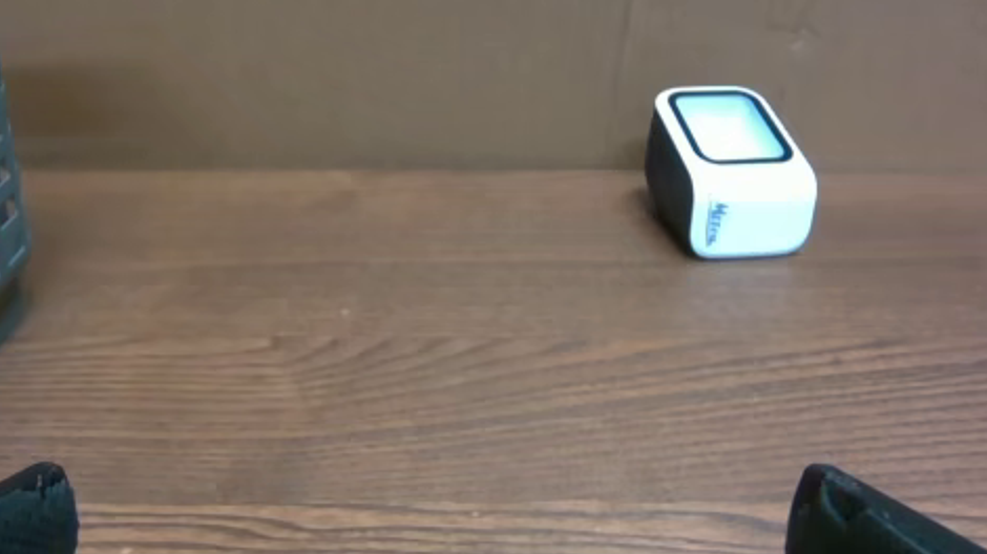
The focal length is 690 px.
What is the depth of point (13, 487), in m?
0.09
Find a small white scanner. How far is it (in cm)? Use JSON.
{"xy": [733, 185], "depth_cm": 45.8}
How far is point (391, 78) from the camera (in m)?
0.59
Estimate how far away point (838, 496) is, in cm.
7.9
